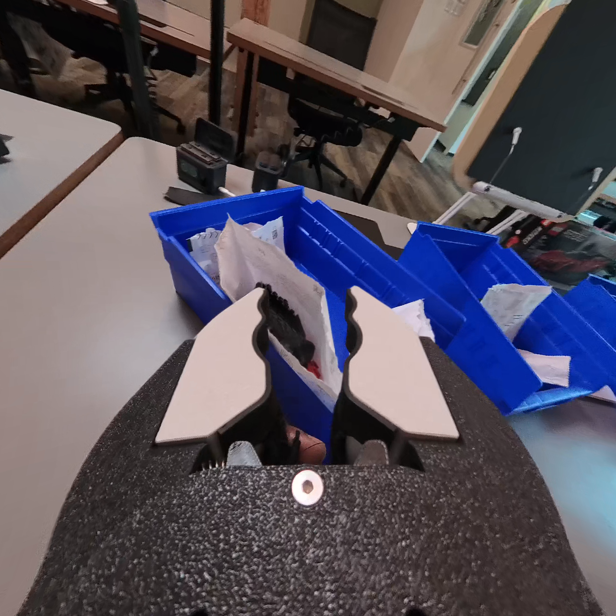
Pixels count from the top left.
need distance the spot at pixel (245, 243) to the spot at pixel (509, 357)
[a] 6.5 inches
[b] 23.3 inches
[c] 12.3 inches
c
Let me know whether the spot at pixel (509, 357) is farther from the camera than 5 inches.
[a] No
[b] Yes
b
What's the camera depth reading for the spot at pixel (554, 336)?
[a] 4.4 inches
[b] 31.6 inches
[c] 16.4 inches
[d] 8.5 inches
c
How far is the spot at pixel (264, 302) to the spot at pixel (579, 4)?
[a] 23.5 inches
[b] 34.3 inches
a
Looking at this photo, is the spot at pixel (245, 243) farther from the camera than the spot at pixel (579, 4)?
[a] No
[b] Yes
a
Any idea how far the spot at pixel (74, 307) is from the spot at pixel (600, 239)?
[a] 85.3 inches
[b] 40.5 inches
[c] 179.7 inches
b
What's the depth of the spot at pixel (74, 307) in this frame?
[a] 10.4 inches
[b] 21.0 inches
a
From this vantage point, how far off is the spot at pixel (600, 239)?
[a] 24.6 inches
[b] 12.6 inches
[c] 17.6 inches
[d] 34.5 inches
a
